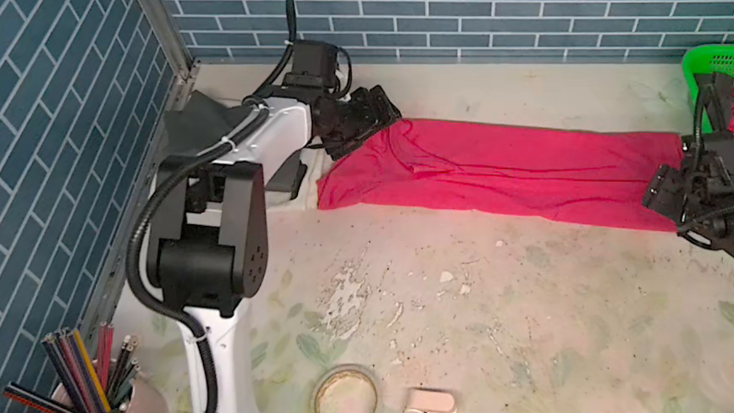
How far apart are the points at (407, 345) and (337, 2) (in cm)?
62.5
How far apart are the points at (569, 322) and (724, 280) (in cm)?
25.5
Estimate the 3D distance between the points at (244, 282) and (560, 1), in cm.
80.1
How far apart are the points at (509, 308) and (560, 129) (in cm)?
35.3
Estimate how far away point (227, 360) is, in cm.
59.5
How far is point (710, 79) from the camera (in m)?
1.104
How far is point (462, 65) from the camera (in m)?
1.263
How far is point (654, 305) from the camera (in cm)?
92.4
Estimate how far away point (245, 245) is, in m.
0.557
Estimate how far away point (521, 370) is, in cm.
86.1
